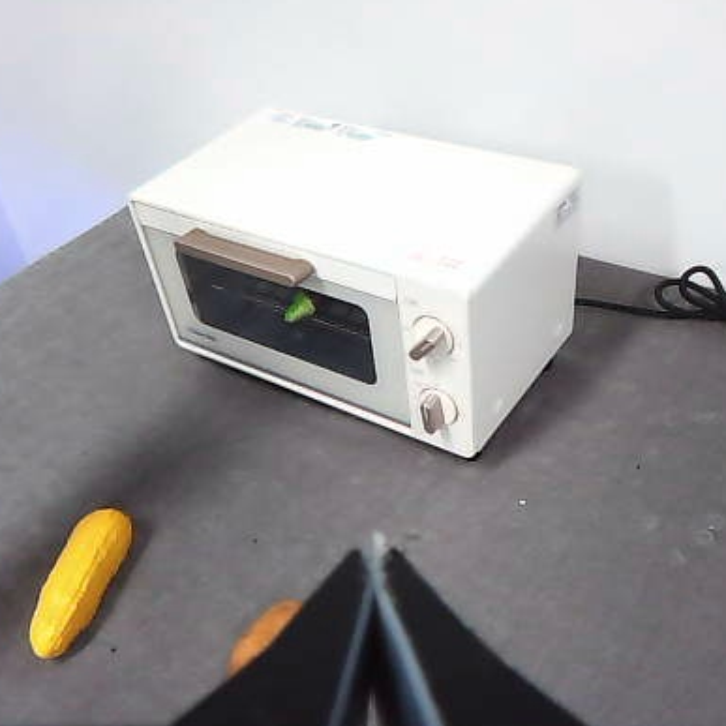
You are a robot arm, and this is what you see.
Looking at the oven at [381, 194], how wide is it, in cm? 26.6
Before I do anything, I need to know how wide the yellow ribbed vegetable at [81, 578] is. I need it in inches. 1.9
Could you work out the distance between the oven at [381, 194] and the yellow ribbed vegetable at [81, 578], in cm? 40.1
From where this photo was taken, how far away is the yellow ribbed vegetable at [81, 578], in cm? 66.4
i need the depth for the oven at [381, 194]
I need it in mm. 728
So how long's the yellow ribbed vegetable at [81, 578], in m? 0.130
